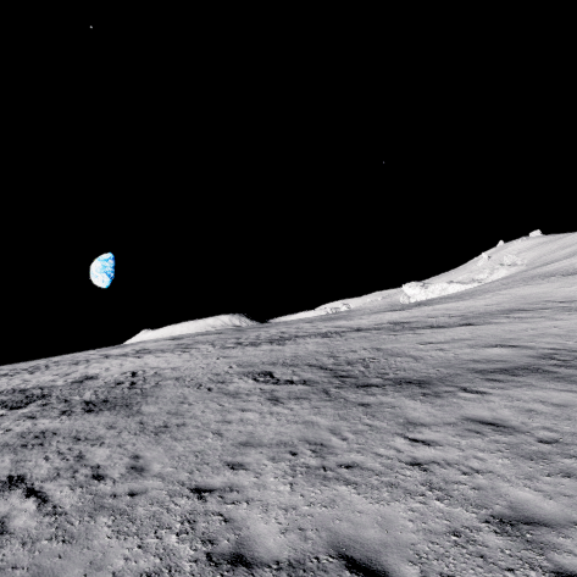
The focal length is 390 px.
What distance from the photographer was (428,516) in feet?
19.7

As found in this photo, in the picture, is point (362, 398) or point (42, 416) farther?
point (42, 416)

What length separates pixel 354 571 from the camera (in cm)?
502

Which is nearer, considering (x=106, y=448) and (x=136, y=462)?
(x=136, y=462)

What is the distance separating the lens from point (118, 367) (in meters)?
28.7

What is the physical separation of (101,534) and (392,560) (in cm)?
447

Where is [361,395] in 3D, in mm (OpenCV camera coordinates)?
(2358, 3476, 12805)

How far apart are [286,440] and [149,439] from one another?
3.88 meters

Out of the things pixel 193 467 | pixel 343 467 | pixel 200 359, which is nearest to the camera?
pixel 343 467

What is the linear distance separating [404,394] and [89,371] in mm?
25315

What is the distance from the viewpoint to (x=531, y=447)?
26.3 ft

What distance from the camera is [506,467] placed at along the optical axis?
7275 millimetres

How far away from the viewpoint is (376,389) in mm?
13339

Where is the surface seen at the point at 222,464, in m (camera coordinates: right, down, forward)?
(-1.43, 3.79, 8.59)

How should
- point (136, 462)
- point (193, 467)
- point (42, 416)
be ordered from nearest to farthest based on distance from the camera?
point (193, 467)
point (136, 462)
point (42, 416)

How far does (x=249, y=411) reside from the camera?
1235cm

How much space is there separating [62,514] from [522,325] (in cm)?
2385

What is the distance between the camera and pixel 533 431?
8.76m

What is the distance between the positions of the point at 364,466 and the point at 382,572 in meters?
2.88

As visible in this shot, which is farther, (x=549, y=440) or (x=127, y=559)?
(x=549, y=440)

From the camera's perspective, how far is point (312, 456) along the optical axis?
27.9 ft

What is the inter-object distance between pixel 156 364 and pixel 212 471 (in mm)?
20523

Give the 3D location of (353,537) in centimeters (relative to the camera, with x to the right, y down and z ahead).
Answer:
(91, 352, 569)
